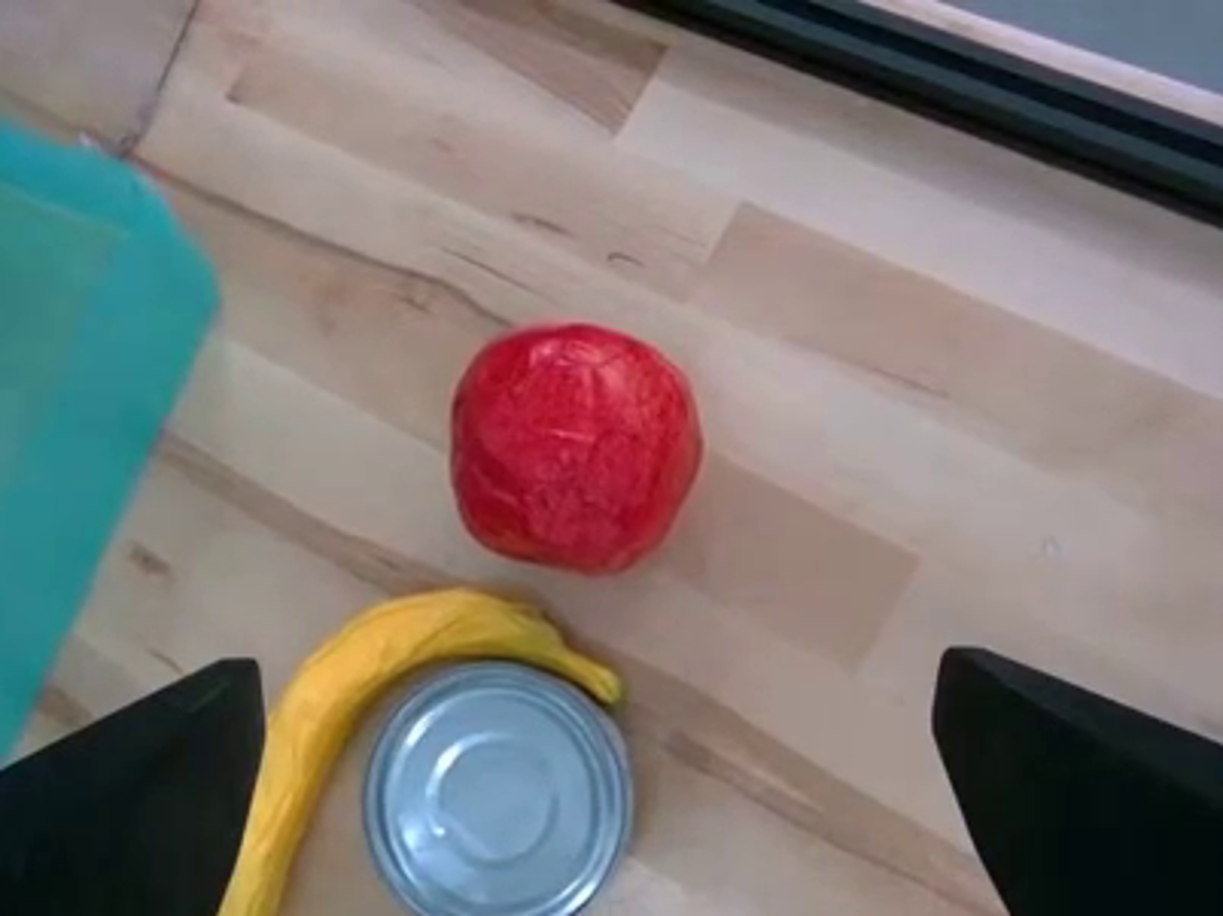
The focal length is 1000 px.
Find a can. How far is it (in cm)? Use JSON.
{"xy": [497, 771], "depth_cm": 31.3}
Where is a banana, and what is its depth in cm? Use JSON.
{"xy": [436, 625], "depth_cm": 32.3}
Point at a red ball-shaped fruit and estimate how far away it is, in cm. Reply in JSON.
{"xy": [579, 442], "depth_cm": 27.6}
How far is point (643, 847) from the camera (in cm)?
32.6
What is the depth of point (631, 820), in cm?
32.8
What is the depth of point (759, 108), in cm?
35.9
